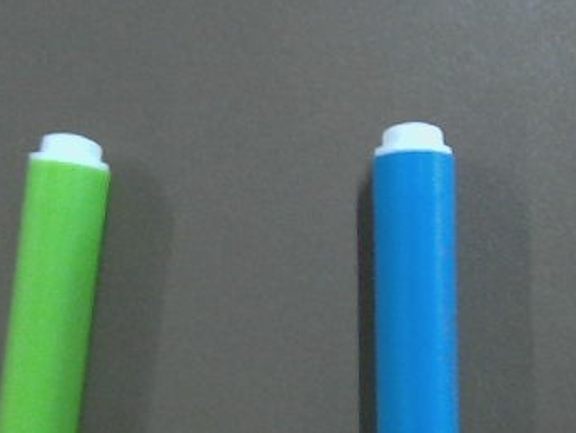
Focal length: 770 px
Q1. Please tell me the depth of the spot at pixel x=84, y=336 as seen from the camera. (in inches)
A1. 6.4 inches

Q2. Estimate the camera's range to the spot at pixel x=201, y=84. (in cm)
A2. 17.3 centimeters

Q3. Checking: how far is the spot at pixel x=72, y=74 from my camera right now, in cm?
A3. 17.5 centimeters

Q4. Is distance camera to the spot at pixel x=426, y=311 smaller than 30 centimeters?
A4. yes

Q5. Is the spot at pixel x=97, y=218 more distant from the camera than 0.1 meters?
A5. yes

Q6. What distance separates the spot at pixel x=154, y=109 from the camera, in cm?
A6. 17.4 centimeters

